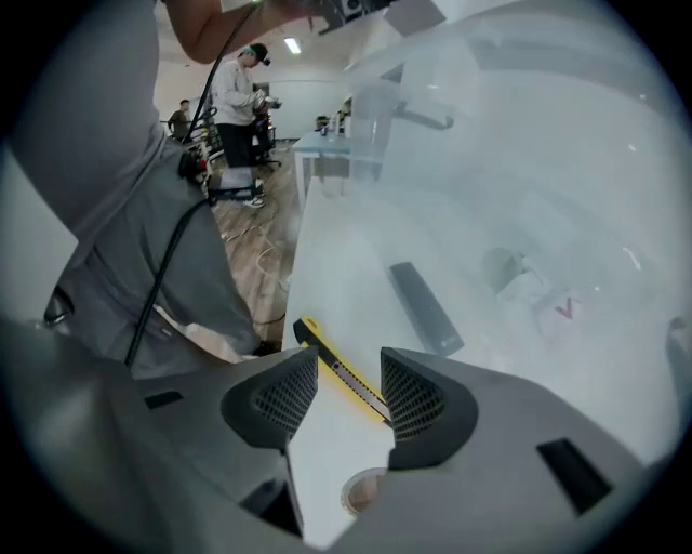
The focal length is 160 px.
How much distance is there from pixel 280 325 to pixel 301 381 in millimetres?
1012

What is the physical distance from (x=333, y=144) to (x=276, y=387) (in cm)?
139.0

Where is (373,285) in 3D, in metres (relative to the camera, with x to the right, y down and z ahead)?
(0.044, 0.017, 0.261)

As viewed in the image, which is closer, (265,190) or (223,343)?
(223,343)

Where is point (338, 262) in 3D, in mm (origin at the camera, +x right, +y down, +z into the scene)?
(-13, -21, 284)

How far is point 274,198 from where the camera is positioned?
1.961 metres

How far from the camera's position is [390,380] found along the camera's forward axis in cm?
8.8

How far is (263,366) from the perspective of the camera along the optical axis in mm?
66

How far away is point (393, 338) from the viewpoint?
0.689 feet

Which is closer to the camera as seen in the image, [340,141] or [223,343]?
[223,343]

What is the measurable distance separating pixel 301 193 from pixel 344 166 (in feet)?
2.823

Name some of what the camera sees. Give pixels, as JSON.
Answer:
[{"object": "dark flat bar", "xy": [423, 307]}, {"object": "clear box", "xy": [519, 163]}, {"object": "yellow utility knife", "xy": [336, 367]}]

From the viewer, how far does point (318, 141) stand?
1074mm

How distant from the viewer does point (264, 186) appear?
7.206 feet

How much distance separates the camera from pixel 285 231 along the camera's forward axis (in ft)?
5.017

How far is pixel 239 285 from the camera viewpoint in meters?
1.135

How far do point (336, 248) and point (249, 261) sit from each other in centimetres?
127.3

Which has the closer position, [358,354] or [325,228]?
[358,354]
